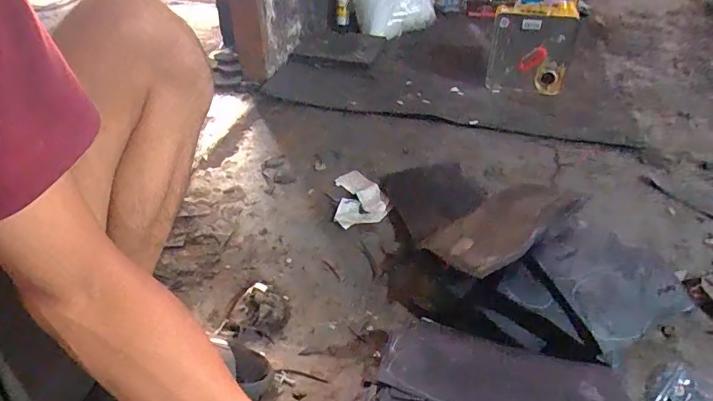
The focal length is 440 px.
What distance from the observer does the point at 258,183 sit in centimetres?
102.3

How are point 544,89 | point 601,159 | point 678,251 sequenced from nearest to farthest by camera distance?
point 678,251 → point 601,159 → point 544,89

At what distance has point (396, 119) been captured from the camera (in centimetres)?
113.4

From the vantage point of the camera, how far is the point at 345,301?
0.758 metres

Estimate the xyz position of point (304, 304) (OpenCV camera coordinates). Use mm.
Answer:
(-89, 178, 748)

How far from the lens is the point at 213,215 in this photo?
3.059 ft

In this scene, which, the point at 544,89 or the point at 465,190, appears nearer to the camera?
the point at 465,190

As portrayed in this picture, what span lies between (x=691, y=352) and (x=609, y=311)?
0.146 m

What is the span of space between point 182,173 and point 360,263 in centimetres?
45.3

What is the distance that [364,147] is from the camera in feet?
3.934

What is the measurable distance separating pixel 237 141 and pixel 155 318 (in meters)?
0.883

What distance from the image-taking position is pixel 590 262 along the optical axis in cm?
68.5

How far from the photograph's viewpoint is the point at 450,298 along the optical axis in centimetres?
70.6

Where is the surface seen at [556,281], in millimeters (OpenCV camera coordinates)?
(303, 123, 666)

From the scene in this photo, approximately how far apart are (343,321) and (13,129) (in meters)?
0.553

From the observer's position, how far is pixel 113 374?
12.90 inches

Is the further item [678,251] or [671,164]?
[671,164]

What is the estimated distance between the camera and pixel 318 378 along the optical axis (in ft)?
2.043

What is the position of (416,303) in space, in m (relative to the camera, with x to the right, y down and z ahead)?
(0.101, 0.171, 0.732)

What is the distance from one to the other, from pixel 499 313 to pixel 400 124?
0.603 meters

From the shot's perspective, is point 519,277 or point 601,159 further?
point 601,159

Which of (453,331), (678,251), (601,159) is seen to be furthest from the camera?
(601,159)

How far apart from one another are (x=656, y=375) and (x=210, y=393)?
2.044ft
